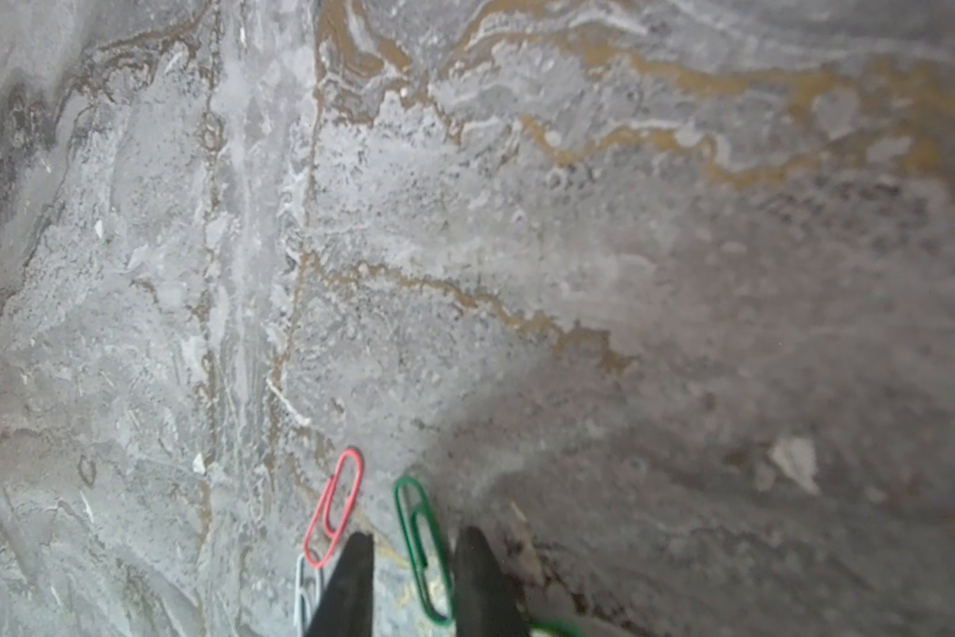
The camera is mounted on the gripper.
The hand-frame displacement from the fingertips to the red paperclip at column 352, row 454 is 16 millimeters to the left, 0 millimeters up and 24 millimeters forward.
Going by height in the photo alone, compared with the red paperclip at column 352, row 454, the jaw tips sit lower.
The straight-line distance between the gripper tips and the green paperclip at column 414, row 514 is 13 millimeters.
